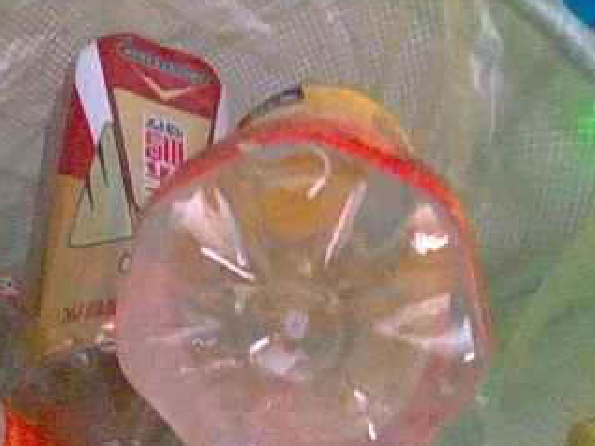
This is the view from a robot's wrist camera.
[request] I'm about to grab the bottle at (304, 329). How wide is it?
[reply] 6.0 cm wide.
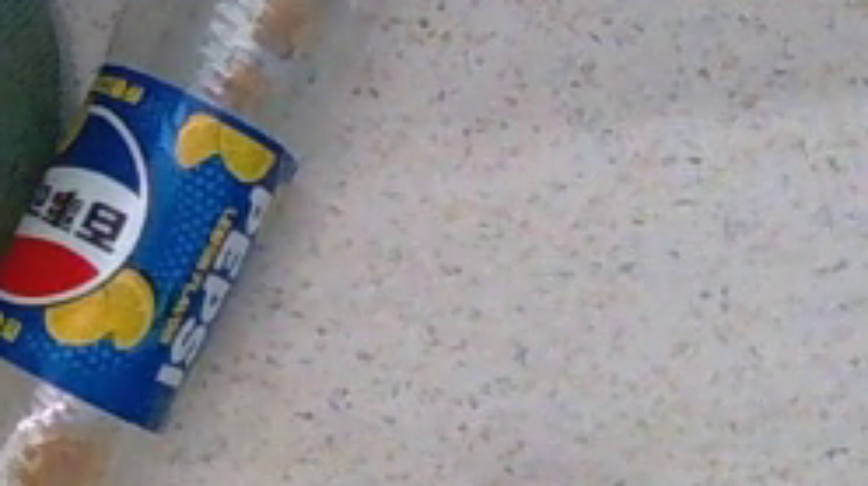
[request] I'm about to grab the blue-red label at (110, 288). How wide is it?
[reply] 5.4 cm wide.
